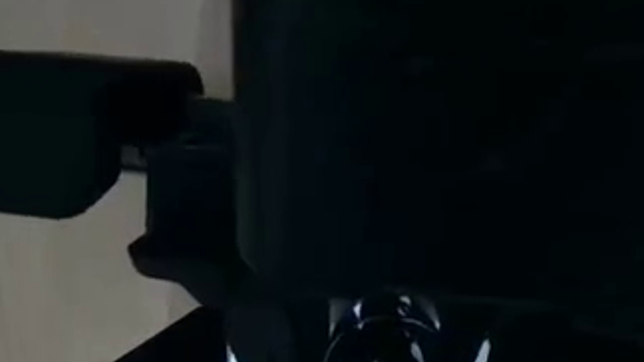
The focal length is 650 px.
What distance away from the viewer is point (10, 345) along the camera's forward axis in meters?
0.23

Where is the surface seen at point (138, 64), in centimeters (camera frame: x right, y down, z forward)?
(-3.2, -2.0, 11.5)

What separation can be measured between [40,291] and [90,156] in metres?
0.15

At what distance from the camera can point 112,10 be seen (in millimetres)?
216

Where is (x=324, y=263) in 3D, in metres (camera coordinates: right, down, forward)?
(0.000, 0.008, 0.064)

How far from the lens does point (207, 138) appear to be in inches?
4.25

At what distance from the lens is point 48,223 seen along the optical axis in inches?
8.95

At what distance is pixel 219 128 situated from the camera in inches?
4.39

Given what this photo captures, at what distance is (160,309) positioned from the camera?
231 millimetres

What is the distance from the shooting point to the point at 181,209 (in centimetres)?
10.5

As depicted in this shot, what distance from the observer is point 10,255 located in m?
0.23

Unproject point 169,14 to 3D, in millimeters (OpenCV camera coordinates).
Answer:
(-50, -54, 216)

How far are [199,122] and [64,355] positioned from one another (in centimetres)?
16.0

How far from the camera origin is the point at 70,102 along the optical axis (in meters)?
0.10
